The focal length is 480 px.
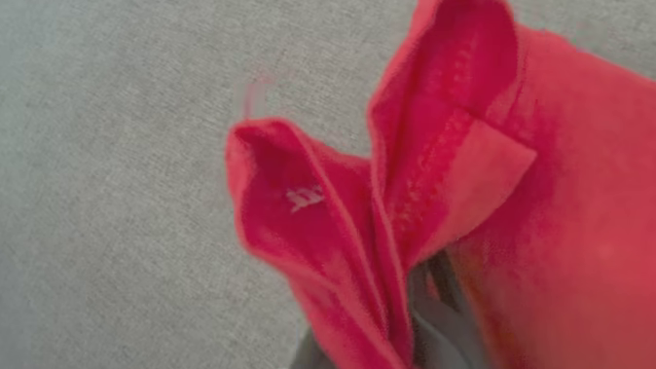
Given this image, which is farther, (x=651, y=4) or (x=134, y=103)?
(x=134, y=103)

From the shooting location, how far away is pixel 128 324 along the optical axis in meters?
0.224

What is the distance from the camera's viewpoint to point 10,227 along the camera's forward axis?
0.915 ft

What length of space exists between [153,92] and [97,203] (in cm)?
6.0

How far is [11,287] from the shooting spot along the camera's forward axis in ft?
0.889

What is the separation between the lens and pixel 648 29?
0.153 meters

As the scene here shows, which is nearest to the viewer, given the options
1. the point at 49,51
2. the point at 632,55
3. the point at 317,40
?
the point at 632,55

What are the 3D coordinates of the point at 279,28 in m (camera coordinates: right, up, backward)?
(-0.022, 0.071, -0.219)

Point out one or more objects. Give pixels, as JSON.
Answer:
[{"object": "red cloth", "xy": [642, 242]}]

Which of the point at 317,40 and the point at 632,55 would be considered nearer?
the point at 632,55

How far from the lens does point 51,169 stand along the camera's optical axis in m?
0.267

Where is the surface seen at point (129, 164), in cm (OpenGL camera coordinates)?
(-9.3, 1.0, -23.9)

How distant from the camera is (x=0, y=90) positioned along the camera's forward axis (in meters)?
0.306

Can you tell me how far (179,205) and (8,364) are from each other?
0.133 metres

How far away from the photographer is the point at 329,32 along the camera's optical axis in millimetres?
208

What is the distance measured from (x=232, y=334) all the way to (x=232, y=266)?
26mm

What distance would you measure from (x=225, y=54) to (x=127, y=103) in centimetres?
5.9

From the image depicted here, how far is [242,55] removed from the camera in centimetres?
22.4
